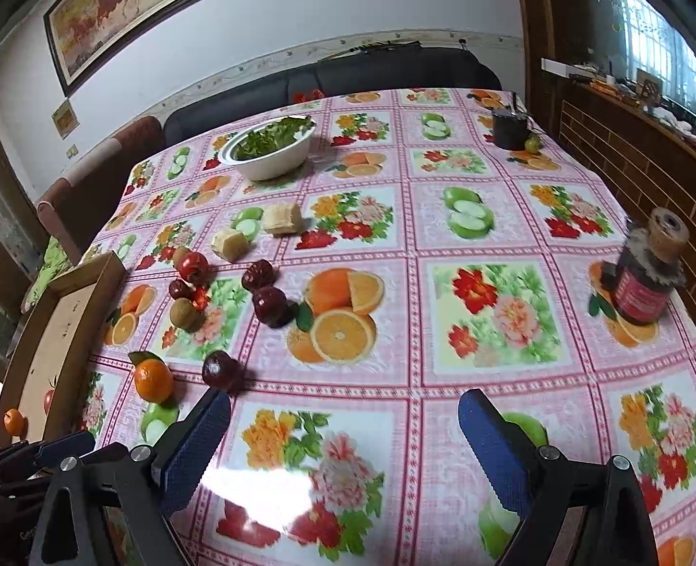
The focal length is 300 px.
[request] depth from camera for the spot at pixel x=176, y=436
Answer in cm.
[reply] 7.0 centimeters
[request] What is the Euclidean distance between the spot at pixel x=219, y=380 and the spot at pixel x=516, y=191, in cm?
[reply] 33.2 centimeters
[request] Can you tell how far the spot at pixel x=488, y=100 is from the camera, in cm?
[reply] 45.0 centimeters
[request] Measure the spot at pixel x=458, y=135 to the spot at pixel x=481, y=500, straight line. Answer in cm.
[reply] 46.5 centimeters
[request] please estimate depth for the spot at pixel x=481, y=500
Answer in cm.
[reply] 11.0 centimeters
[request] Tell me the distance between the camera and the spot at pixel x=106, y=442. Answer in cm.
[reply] 16.1 centimeters
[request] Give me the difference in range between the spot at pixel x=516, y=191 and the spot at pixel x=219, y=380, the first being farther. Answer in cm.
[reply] 10.2 centimeters
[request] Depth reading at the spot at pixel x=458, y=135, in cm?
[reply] 40.4 centimeters
